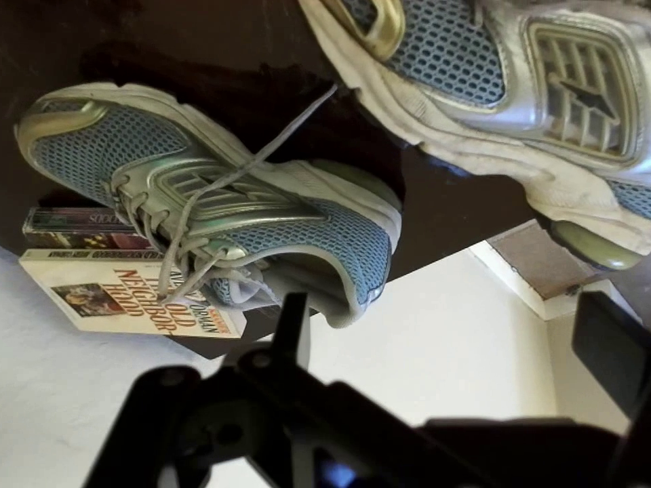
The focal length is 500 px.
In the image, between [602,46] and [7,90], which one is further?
[7,90]

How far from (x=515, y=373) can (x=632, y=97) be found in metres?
1.32

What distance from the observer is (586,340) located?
14.8cm

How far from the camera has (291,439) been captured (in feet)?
0.32

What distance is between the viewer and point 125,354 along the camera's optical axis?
0.64 m

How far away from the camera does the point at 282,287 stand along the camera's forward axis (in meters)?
0.33

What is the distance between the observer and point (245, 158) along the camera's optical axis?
35.3cm

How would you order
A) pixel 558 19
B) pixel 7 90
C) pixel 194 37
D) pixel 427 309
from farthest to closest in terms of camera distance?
1. pixel 427 309
2. pixel 7 90
3. pixel 194 37
4. pixel 558 19

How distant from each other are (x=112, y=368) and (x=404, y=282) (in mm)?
714

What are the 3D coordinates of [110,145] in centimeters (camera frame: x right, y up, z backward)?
(-13.7, 6.3, -32.6)

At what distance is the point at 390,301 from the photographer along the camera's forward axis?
1.10 m

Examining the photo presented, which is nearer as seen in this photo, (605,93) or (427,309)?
(605,93)

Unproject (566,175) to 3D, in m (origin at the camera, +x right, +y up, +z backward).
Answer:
(0.120, 0.034, -0.242)

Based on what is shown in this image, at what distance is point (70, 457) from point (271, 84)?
0.47 meters

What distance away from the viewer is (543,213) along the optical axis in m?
0.26

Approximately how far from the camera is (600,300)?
0.14m

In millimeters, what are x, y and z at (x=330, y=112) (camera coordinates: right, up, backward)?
(4, 90, -343)

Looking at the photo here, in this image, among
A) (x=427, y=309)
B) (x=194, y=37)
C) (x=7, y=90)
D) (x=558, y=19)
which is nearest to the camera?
(x=558, y=19)

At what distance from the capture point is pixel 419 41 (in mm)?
192

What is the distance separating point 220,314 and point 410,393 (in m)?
0.66

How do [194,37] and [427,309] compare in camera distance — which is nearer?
[194,37]

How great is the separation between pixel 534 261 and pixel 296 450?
1581mm

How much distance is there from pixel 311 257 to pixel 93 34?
200mm
